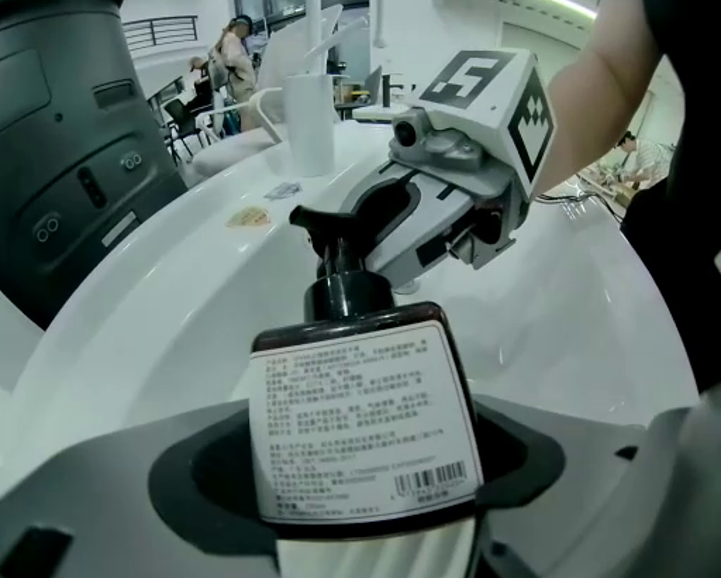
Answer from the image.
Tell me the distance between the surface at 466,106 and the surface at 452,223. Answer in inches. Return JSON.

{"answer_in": 2.6}

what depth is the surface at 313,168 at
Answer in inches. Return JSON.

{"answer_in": 9.0}

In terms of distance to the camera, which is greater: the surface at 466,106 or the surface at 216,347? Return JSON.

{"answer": "surface at 216,347"}

